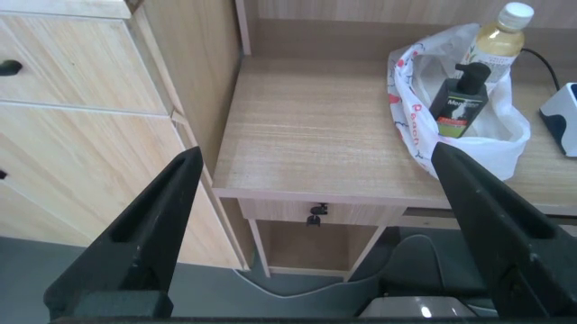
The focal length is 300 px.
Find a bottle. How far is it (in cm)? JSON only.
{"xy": [462, 98], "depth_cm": 42.9}
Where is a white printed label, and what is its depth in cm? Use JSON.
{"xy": [498, 62], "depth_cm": 44.4}
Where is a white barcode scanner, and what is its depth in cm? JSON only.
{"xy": [557, 112], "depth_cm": 49.6}
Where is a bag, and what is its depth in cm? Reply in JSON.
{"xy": [499, 124], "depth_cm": 47.9}
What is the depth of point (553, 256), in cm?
7.4
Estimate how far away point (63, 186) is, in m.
0.615
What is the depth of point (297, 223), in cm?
104.3
